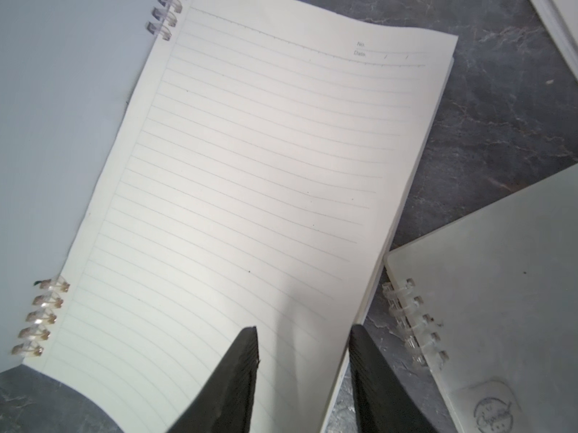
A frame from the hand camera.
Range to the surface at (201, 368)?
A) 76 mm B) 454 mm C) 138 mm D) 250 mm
C)
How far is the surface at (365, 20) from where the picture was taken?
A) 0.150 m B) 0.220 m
A)
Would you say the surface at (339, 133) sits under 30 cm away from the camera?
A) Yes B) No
A)
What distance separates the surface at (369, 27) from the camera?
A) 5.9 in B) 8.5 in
A)
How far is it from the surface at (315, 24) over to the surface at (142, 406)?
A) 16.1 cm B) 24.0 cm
B)
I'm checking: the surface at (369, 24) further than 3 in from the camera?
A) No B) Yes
B)
